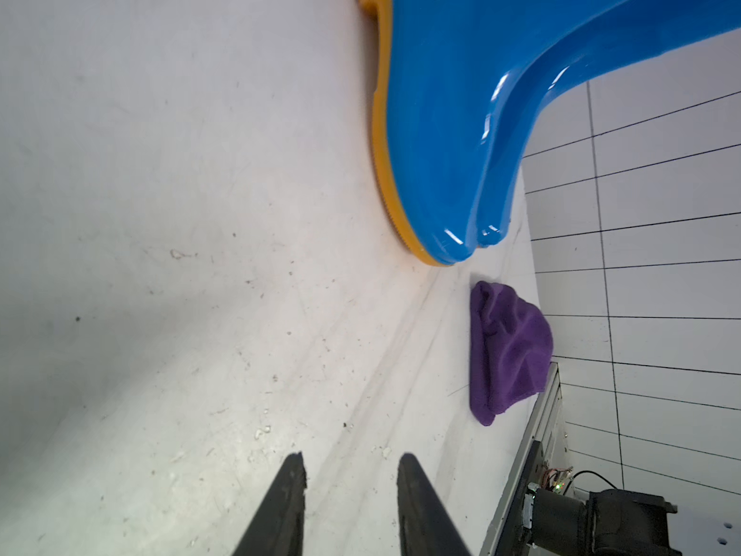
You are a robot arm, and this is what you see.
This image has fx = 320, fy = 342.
Tell me if the purple cloth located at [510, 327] is further right than the fingers. Return JSON. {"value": true}
How far must the end effector move forward until its tips are level with the purple cloth (cm)? Return JSON. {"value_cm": 20.7}
